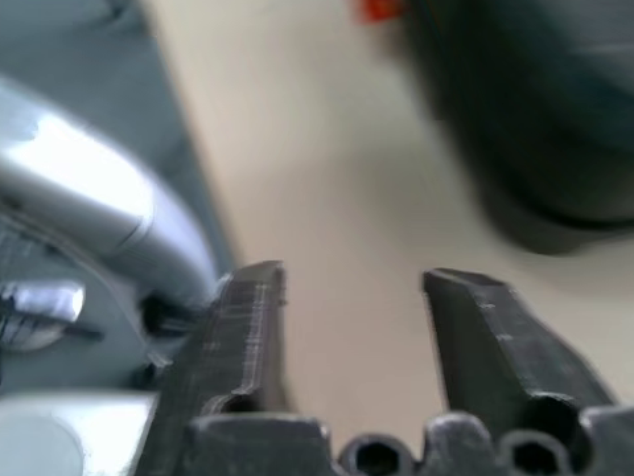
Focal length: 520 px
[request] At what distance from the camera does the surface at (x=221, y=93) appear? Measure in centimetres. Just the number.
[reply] 20.0
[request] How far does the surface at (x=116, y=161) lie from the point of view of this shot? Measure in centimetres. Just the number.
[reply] 44.3
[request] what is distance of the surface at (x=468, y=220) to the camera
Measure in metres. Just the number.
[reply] 0.176
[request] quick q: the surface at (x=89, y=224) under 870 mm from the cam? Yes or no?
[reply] yes
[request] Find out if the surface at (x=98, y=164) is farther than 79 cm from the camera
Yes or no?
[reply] no
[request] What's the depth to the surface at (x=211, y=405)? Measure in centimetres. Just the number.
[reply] 6.2
